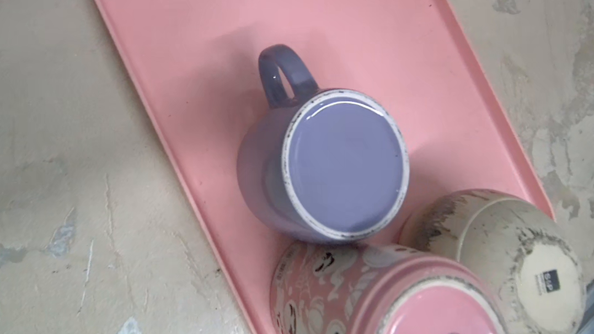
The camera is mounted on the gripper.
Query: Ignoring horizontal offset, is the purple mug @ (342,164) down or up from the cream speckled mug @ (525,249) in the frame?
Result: Up.
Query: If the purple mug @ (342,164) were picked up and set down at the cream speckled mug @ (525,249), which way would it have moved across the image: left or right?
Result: Right.
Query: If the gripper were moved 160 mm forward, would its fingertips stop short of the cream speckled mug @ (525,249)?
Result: Nope.
